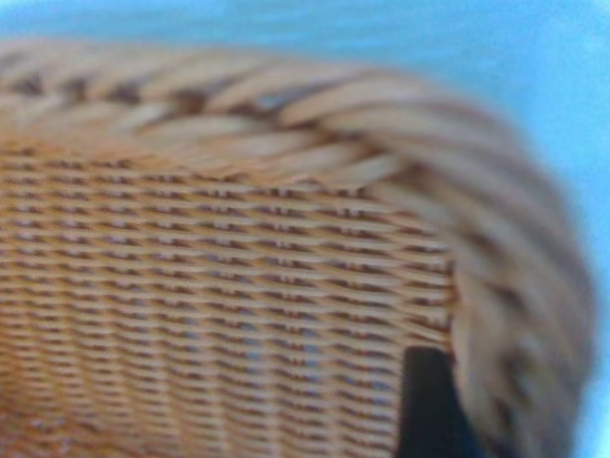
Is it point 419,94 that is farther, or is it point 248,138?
point 248,138

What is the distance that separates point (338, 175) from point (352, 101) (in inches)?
0.89

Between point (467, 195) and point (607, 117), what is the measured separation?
0.120 ft

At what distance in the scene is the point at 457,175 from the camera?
165 millimetres

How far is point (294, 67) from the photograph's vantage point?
176mm

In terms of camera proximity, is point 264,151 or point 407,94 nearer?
point 407,94

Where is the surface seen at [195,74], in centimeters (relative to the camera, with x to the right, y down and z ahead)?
(-3.2, -4.5, 18.6)

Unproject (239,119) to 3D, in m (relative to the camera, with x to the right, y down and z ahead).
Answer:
(-0.019, -0.031, 0.182)

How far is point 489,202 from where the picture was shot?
163 millimetres

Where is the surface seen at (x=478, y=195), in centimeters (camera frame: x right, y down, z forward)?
(4.4, -0.8, 16.4)

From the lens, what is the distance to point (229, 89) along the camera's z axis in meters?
0.183

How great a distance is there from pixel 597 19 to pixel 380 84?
0.051 m

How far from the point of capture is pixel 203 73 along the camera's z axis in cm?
18.5

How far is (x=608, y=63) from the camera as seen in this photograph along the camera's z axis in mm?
142

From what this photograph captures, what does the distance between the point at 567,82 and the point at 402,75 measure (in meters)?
0.039

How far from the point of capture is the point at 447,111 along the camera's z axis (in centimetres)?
16.0

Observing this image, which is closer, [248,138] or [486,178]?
[486,178]

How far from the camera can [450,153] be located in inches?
6.42

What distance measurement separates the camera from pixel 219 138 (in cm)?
18.6

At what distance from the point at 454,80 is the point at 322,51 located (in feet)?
0.119
